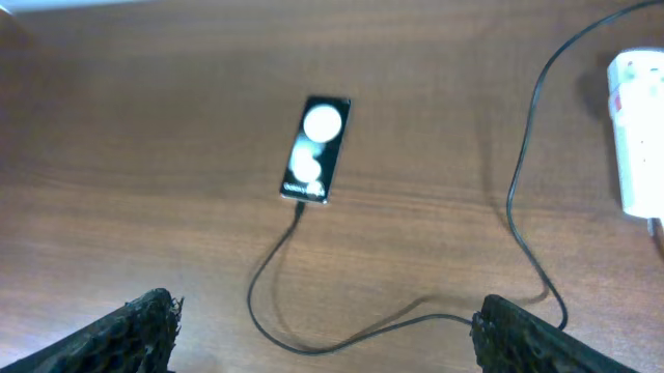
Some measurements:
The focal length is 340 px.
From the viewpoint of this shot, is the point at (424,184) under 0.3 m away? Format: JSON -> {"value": false}
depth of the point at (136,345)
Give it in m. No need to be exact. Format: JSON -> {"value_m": 0.08}
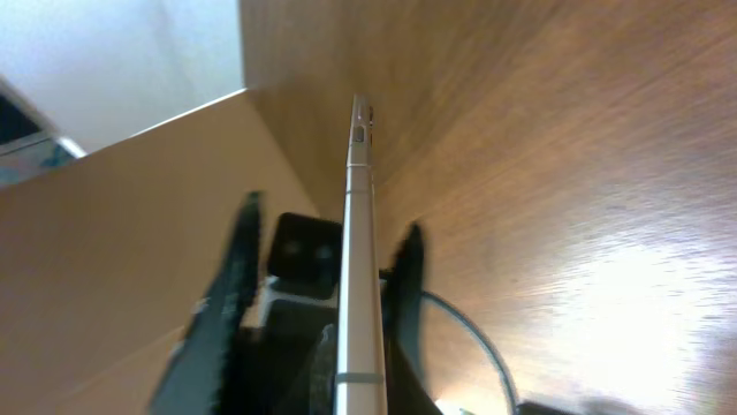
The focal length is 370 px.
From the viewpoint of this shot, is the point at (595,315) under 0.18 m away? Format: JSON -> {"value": false}
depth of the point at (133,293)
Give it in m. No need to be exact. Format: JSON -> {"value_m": 0.73}
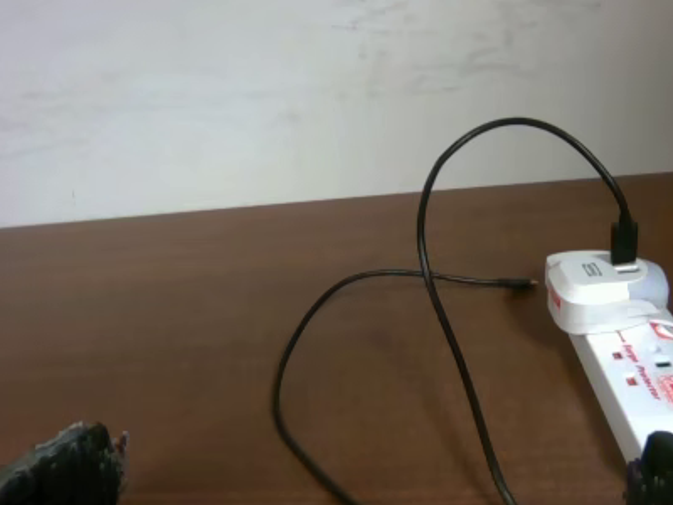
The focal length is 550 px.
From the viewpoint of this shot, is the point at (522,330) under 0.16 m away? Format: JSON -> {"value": false}
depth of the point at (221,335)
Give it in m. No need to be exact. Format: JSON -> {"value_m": 0.43}
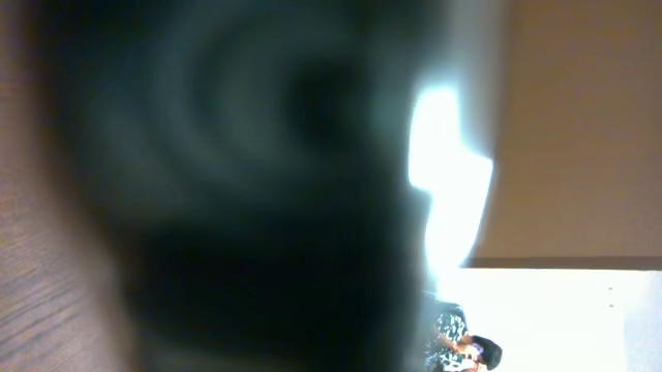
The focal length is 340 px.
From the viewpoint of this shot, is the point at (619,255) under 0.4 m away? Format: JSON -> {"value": false}
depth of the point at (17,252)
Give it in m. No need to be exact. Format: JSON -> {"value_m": 0.24}
